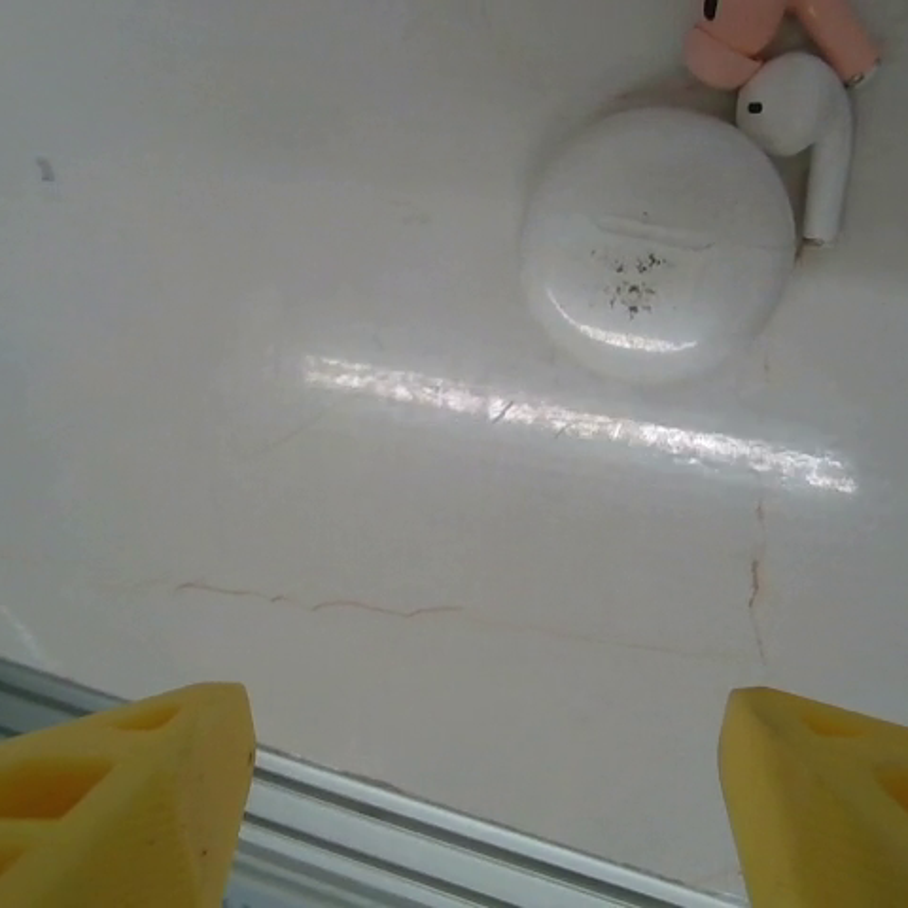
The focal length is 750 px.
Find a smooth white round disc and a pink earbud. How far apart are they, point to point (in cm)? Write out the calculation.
Smooth white round disc: at (659, 235), depth ≈ 14.2 cm
Pink earbud: at (734, 29), depth ≈ 11.8 cm
Difference across the image ≈ 2.7 cm
Depth difference = 14.2 - 11.8 = 2.4 cm
Total distance = sqrt(difference across the image^2 + depth difference^2) = sqrt(2.7^2 + 2.4^2) = 3.6 cm
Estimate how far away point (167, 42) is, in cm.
15.6
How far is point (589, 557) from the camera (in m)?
0.184
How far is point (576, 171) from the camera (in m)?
0.142
